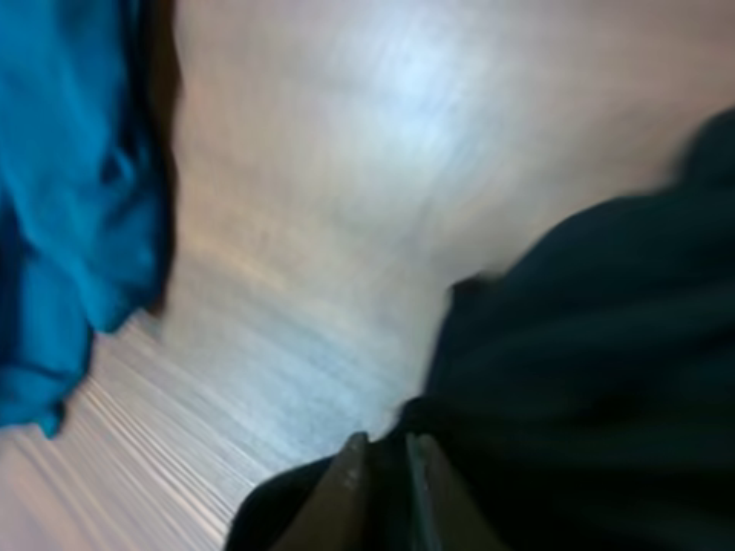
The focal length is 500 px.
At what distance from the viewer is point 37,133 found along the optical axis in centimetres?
28.3

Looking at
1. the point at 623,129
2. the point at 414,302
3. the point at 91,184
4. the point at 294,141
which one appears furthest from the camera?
the point at 91,184

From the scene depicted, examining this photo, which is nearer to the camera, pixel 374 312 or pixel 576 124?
pixel 576 124

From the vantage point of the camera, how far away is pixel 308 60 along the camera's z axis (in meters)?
0.22

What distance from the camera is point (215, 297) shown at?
0.27 meters

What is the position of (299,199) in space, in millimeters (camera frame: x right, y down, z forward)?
(-31, -35, 230)

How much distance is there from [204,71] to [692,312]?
0.24 metres

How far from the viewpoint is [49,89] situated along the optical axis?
0.876ft

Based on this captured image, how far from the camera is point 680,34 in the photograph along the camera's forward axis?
143 mm

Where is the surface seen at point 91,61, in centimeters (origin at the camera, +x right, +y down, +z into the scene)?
(-13.4, -10.4, 24.8)

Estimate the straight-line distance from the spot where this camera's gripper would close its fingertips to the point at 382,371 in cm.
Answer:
11.8

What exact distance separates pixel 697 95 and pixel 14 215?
375 millimetres

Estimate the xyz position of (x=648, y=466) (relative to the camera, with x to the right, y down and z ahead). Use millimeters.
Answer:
(69, 47, 116)

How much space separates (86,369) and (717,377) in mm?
351

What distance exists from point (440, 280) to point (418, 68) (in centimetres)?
8.3

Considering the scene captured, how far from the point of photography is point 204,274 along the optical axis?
268mm

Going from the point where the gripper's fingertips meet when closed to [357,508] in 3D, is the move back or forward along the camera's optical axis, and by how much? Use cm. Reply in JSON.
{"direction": "back", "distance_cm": 2.7}

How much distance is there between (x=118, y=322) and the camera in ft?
0.92

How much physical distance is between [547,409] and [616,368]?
0.02m

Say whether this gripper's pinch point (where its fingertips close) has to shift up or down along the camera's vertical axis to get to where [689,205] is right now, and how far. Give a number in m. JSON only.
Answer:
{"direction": "up", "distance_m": 0.052}

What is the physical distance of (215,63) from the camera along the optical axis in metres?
0.25

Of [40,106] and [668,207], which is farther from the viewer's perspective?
[40,106]

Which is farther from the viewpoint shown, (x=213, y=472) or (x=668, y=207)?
(x=213, y=472)

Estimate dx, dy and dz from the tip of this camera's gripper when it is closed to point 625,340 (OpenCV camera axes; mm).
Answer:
(59, -18, 27)

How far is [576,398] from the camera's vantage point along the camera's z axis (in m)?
0.12

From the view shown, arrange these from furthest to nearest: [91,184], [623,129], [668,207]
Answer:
[91,184], [623,129], [668,207]

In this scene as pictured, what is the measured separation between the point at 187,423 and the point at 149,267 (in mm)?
90
